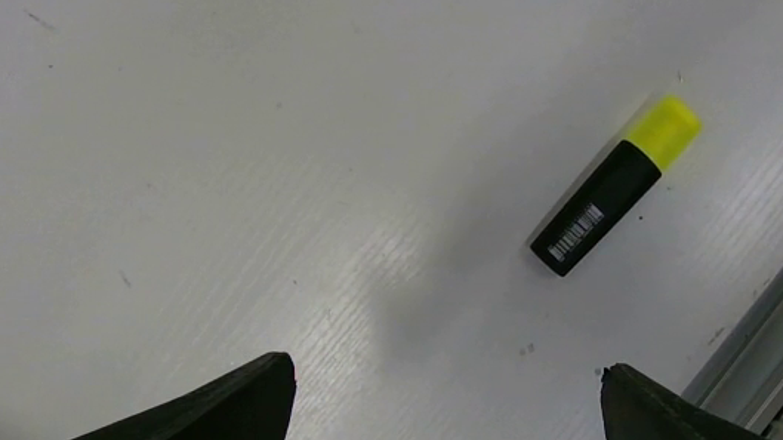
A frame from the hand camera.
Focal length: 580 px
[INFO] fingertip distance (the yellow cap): 206 millimetres
